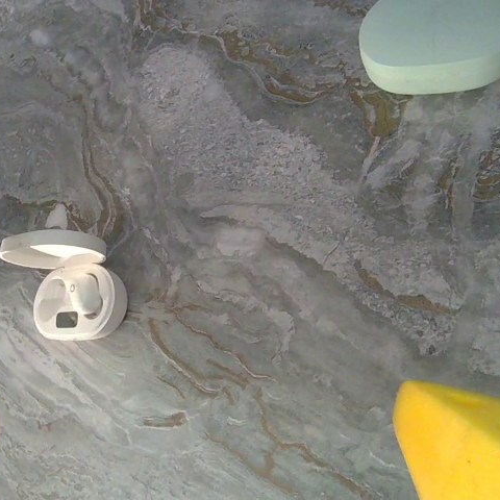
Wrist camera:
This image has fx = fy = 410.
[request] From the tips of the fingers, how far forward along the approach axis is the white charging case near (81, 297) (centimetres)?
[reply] 10.8 cm
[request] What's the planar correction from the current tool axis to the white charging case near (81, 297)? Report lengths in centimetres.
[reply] Left by 5.6 cm, then down by 3.8 cm
